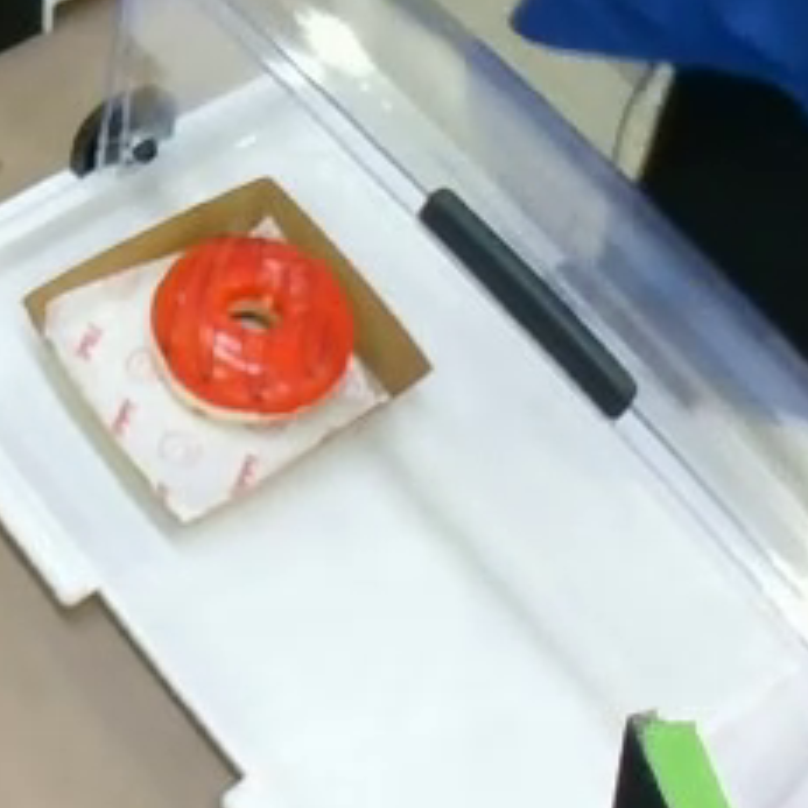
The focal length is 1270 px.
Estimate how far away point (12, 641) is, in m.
0.52
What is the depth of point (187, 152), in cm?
62.0
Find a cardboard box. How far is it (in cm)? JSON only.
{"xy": [253, 204], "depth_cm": 60.7}
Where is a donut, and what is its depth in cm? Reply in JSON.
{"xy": [253, 327], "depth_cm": 56.7}
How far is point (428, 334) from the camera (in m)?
0.61
